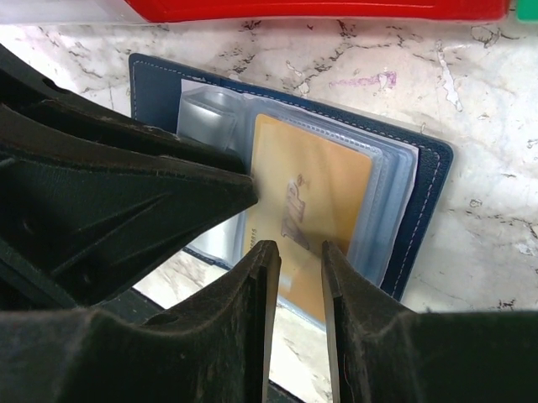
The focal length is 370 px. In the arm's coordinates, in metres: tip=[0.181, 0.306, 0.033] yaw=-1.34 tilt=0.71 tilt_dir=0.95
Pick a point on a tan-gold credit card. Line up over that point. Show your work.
Tan-gold credit card: pixel (323, 185)
Going straight down, the gripper lands at: (311, 239)
Gap right in the picture ~ 0.005 m
Gap up in the picture ~ 0.026 m
Picture right, in the arm's axes = (cos(yaw), sin(yaw)) = (cos(-1.34), sin(-1.34)) = (0.229, -0.973)
Picture up, in the arm's axes = (-sin(yaw), cos(yaw)) = (0.973, 0.229)
Move = gap right * picture right + gap up * picture up = 0.005 * (0.229, -0.973) + 0.026 * (0.973, 0.229) = (0.026, 0.001) m
Target = tip + move = (0.181, 0.306) + (0.026, 0.001) = (0.207, 0.307) m
Length of the move = sqrt(0.026**2 + 0.001**2) = 0.026 m
Lined up before moving (within 0.02 m)? 0.026 >= 0.02, so no
